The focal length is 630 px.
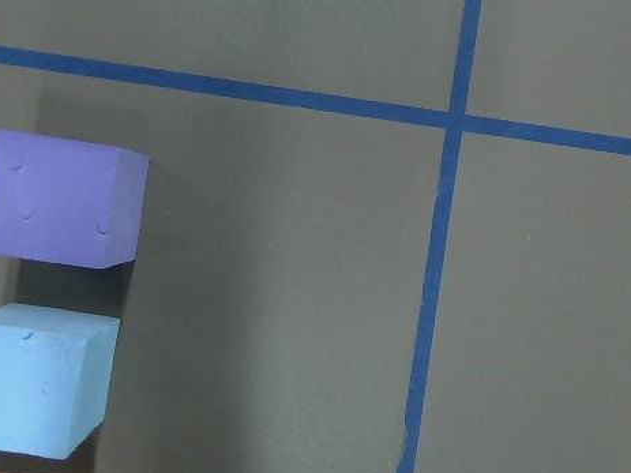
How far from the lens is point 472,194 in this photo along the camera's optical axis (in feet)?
1.216

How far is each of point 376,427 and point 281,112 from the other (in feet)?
0.637

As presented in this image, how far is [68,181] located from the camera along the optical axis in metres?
0.307

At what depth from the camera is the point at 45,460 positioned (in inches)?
14.79

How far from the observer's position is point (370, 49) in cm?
36.5

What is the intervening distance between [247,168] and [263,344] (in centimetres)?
10.4

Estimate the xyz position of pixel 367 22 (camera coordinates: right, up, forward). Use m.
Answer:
(0.031, 0.126, 0.364)

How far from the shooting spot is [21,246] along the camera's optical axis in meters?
0.309

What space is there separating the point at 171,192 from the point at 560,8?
256 millimetres

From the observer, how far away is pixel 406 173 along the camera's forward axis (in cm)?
36.9

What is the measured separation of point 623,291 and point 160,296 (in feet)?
0.905

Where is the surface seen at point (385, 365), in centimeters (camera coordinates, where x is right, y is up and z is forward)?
(4.1, -7.6, 37.5)

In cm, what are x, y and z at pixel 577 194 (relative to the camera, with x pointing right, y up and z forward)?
(15.7, 2.5, 37.2)

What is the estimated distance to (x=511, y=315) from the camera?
37.5cm

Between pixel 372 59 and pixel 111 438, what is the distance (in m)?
0.269

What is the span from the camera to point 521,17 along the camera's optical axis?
36.5cm

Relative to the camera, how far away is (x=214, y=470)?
0.377m

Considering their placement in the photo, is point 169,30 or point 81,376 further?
point 169,30

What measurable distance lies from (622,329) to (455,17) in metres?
0.212

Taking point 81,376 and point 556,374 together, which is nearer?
point 81,376

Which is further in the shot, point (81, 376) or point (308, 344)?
point (308, 344)
